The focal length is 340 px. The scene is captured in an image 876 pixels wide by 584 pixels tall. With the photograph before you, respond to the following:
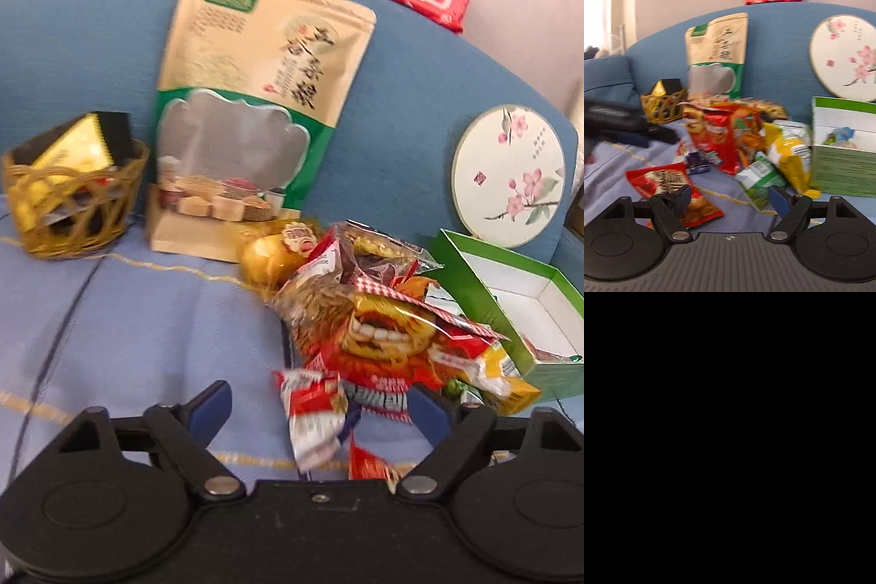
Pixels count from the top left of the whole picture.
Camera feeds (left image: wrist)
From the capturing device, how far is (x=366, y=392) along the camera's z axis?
190 mm

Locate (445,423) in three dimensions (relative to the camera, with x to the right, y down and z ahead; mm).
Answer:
(51, 44, 98)

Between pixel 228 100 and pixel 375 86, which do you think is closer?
pixel 228 100

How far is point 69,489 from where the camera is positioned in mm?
50

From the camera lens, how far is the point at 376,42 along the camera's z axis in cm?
29.0

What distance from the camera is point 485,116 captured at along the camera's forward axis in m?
0.306

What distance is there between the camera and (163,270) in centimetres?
26.3

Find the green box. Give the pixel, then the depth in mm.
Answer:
(531, 314), 414 mm

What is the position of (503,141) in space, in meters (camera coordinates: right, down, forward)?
(0.253, -0.190, 0.321)

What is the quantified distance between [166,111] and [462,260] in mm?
324

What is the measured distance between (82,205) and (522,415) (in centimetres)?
42.4

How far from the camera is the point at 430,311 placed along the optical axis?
0.167 metres

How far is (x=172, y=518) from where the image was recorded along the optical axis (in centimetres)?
4.7

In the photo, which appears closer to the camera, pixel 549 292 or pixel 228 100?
pixel 228 100

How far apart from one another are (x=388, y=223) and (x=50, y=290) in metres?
0.352

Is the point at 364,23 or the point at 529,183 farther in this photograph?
the point at 529,183

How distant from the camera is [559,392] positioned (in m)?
0.267

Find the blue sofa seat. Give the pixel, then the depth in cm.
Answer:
[100, 323], 19.9 cm

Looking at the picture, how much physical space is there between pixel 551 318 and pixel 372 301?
0.462 meters

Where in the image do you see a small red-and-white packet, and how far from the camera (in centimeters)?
[316,416], 16.9 centimeters
